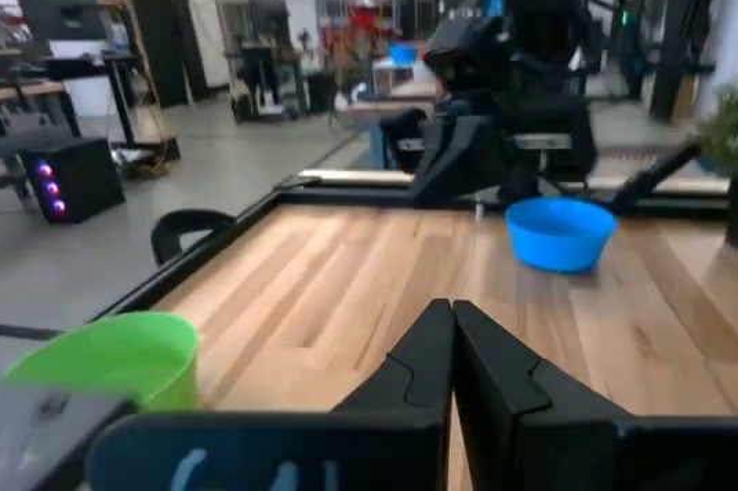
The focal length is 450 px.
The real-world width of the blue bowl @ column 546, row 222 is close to 0.104 m.
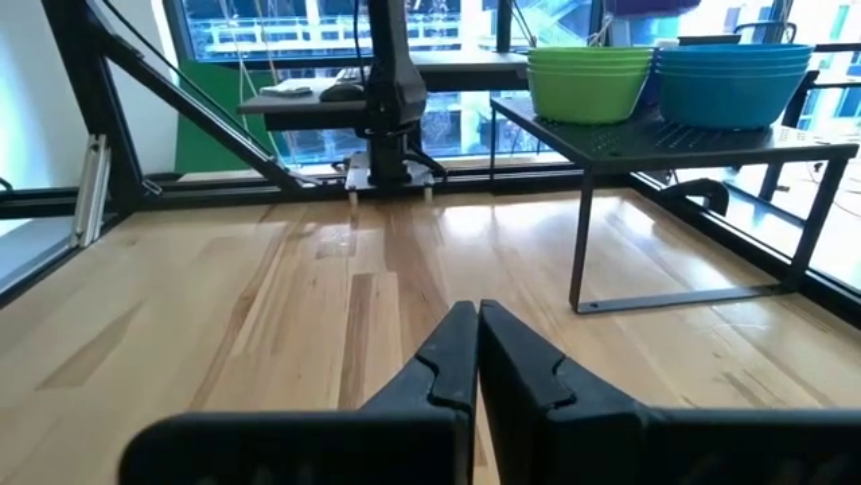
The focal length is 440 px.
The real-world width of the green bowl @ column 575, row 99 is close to 0.045 m.
